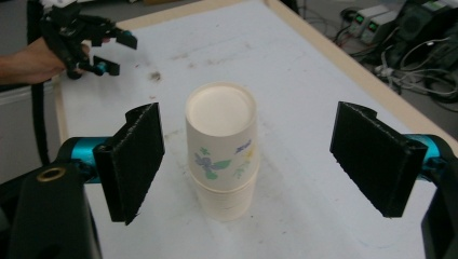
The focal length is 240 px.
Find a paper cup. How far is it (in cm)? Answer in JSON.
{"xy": [221, 131], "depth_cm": 16.5}
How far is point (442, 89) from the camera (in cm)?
133.0
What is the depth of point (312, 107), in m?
0.413
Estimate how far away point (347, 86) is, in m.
0.442
